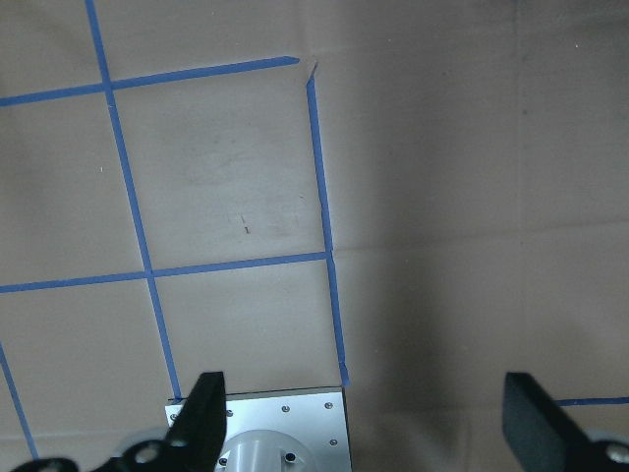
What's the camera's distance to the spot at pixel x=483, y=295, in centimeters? 58.2 centimeters
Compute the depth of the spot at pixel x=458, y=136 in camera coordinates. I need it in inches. 21.0 inches
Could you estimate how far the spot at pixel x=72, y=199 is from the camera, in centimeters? 57.3 centimeters
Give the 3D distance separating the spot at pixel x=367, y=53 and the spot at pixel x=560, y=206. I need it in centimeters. 29.1 centimeters
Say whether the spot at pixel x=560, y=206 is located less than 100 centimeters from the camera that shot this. Yep
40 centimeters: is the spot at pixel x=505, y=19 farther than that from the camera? Yep
